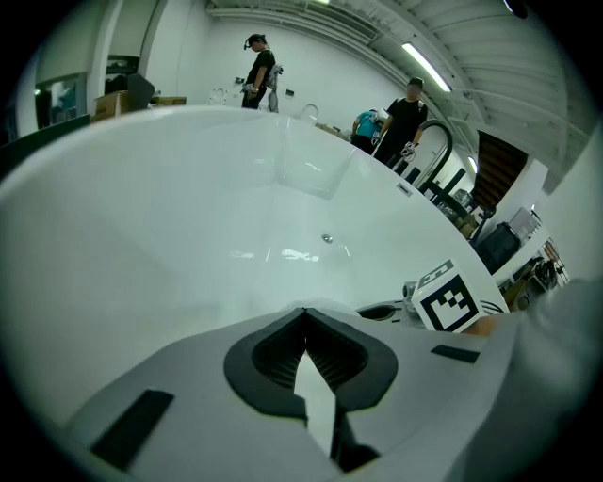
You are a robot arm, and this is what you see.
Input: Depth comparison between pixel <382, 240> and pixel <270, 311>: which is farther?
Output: Pixel <382, 240>, by depth.
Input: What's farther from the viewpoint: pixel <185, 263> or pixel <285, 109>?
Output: That's pixel <285, 109>.
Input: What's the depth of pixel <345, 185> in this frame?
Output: The depth is 101.1cm.
